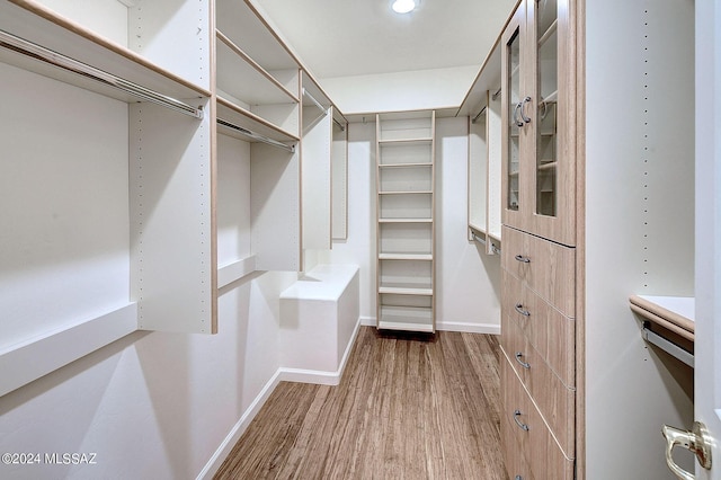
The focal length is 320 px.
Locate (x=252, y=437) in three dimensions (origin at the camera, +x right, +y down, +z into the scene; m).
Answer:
(-0.63, 1.15, 1.85)

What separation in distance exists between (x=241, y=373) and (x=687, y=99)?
2.25 meters

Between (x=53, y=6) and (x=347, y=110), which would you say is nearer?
(x=53, y=6)

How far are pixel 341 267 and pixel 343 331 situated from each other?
3.08 ft

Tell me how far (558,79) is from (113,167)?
4.91ft

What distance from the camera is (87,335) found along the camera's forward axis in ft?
3.18

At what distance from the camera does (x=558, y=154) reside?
102 cm

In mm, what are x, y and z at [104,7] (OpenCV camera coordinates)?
(-815, -740, 1013)

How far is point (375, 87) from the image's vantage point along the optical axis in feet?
10.9

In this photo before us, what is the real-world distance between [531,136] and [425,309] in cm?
248

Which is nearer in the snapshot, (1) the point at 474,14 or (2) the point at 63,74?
(2) the point at 63,74

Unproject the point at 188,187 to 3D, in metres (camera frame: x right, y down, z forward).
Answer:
(-0.59, -0.18, 1.09)

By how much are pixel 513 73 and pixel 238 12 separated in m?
1.25

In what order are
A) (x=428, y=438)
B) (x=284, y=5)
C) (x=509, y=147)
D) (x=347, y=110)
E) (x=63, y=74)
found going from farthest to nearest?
1. (x=347, y=110)
2. (x=284, y=5)
3. (x=428, y=438)
4. (x=509, y=147)
5. (x=63, y=74)

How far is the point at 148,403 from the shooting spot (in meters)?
1.22

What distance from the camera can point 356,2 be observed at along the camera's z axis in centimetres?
216

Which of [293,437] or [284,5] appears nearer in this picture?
[293,437]

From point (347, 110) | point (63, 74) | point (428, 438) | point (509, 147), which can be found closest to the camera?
point (63, 74)

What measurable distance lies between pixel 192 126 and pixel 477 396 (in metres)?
2.36

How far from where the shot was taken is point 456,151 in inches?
131

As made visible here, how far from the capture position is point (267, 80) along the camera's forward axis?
1622 millimetres

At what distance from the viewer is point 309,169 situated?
2621mm

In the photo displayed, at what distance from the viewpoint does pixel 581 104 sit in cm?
91
